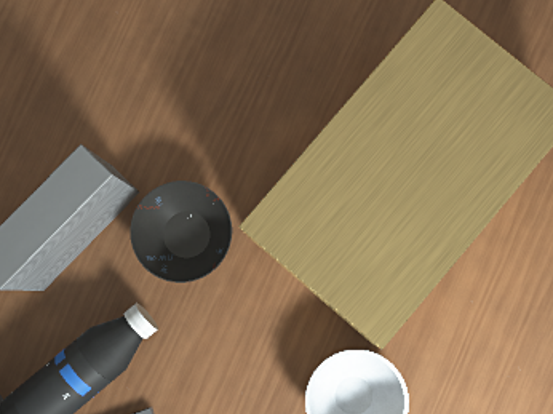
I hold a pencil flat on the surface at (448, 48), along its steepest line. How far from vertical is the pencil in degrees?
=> Approx. 90°
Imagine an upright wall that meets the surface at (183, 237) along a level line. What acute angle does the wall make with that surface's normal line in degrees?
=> Approx. 0°
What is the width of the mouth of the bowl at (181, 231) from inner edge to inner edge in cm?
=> Approx. 9 centimeters
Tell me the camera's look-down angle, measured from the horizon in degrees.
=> Approx. 82°
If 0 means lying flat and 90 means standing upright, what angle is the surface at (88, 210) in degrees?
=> Approx. 89°
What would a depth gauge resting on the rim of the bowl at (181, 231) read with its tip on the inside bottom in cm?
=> Approx. 3 centimeters
